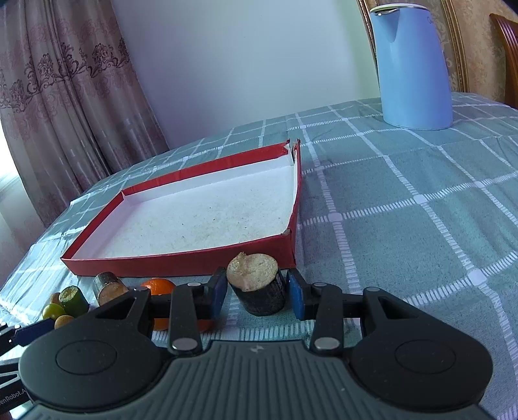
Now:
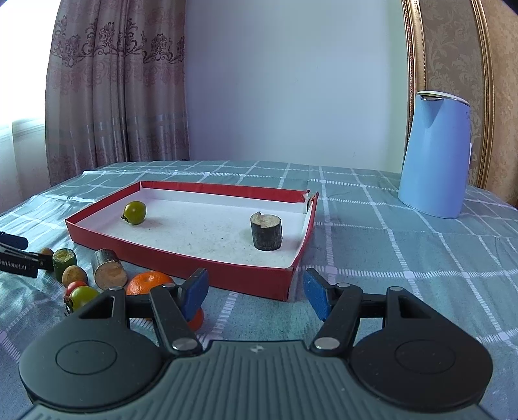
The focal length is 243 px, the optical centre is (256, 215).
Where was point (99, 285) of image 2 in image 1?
hidden
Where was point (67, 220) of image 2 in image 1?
[62, 258]
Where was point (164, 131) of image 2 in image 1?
[136, 133]
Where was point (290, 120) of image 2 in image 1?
[254, 79]
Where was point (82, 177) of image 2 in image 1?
[70, 208]
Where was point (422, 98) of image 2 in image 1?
[377, 13]
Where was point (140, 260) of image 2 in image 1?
[138, 271]
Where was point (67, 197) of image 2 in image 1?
[61, 233]
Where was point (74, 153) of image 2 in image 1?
[57, 189]
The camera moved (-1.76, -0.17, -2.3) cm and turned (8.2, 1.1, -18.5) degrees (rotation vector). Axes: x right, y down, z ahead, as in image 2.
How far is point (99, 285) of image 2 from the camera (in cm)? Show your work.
Match in image 1: hidden, so can't triangulate
Depth ≈ 19.5 cm
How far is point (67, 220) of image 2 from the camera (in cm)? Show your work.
Match in image 1: (62, 258)
Lens distortion: too large to triangulate
Depth ≈ 27.4 cm
